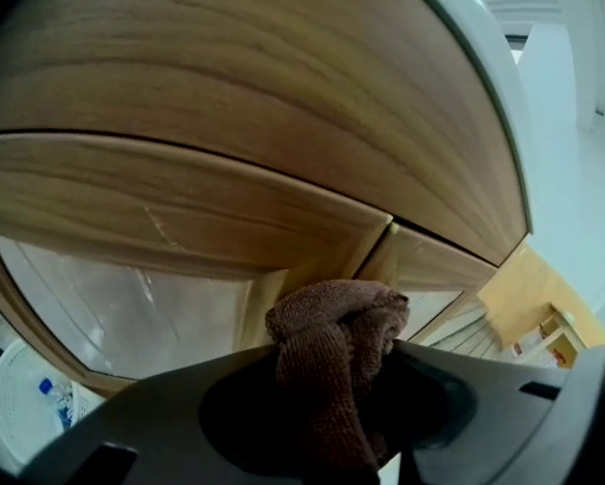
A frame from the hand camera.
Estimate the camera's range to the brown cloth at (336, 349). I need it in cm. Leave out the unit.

6.3

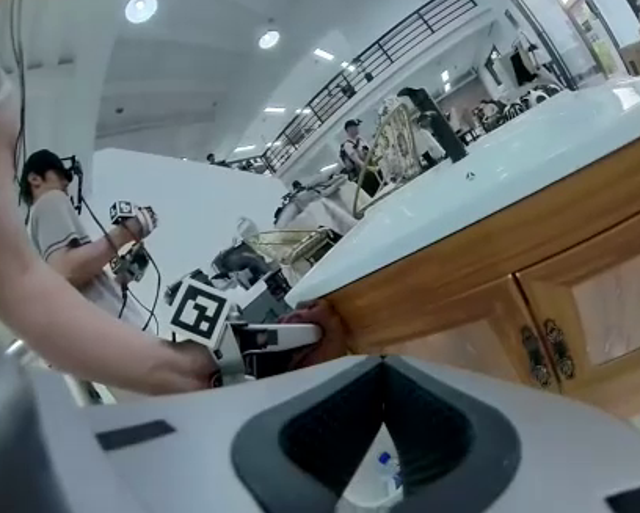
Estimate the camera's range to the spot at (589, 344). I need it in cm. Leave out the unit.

17.3

